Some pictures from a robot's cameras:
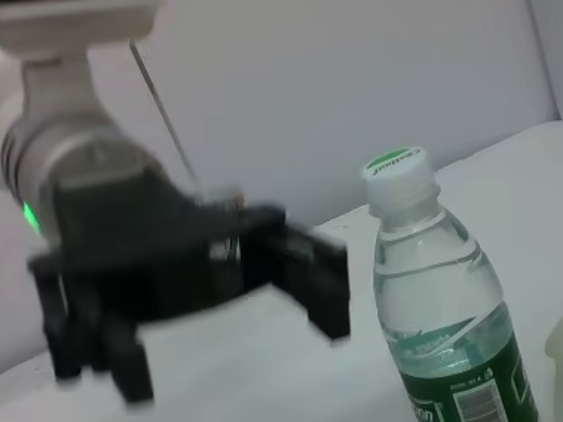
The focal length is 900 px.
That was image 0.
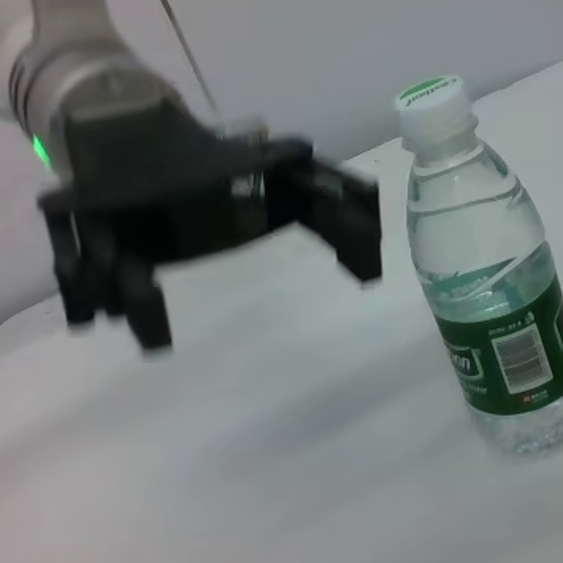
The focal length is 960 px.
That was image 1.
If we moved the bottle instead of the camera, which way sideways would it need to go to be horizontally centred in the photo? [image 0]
left

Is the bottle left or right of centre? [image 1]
right

